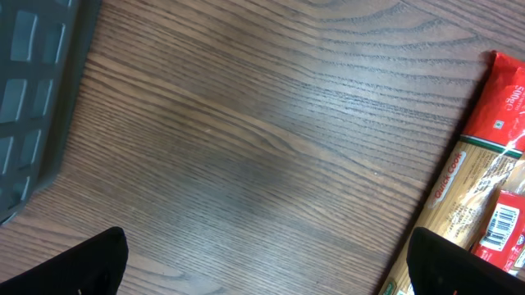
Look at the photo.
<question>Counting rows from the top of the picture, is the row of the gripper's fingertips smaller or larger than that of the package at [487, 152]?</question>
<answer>larger</answer>
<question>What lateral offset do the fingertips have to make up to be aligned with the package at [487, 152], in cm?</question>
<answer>right by 16.7 cm</answer>
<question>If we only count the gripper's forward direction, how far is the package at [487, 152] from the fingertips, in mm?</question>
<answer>105 mm</answer>
